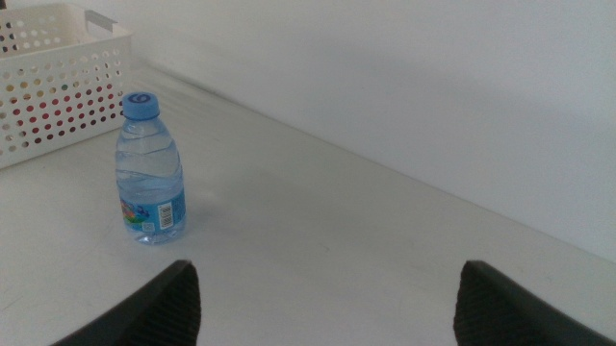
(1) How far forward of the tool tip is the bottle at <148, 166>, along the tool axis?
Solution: Roughly 292 millimeters ahead of the tips.
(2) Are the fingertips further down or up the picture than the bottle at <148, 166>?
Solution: In the picture, the fingertips appear further down.
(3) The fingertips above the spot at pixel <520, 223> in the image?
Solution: No.
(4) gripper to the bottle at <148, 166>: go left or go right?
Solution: Pretty sure it's left.
